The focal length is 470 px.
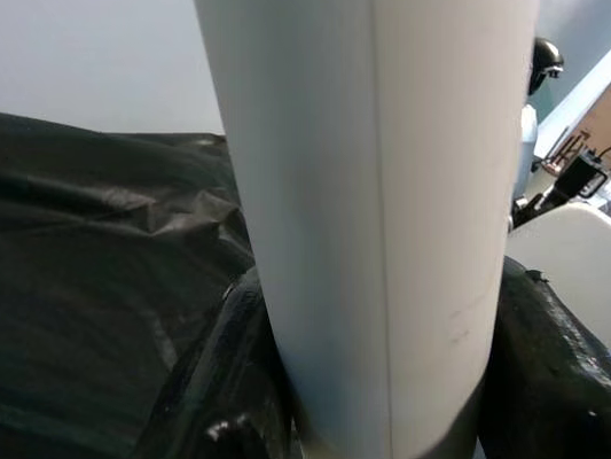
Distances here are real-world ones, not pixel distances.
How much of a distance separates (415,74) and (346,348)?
3.4 centimetres

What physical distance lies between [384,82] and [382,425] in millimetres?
45

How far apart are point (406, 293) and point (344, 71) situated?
0.087ft

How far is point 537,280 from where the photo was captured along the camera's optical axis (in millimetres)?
68

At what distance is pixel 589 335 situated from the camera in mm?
60

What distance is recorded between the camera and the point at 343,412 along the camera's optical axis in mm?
64

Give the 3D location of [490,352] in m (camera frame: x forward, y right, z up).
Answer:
(0.065, 0.026, -0.018)

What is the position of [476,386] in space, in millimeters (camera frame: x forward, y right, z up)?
(65, 24, -22)

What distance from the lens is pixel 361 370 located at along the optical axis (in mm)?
59

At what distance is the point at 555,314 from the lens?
0.062m

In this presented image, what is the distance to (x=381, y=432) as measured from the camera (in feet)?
0.208

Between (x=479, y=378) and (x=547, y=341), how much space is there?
11mm

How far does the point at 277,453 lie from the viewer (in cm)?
6.1

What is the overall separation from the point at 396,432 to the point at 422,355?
1.4cm

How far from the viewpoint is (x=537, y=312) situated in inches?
2.48

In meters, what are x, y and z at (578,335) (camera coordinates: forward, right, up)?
(0.059, 0.036, -0.014)

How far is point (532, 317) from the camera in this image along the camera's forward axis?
0.205ft
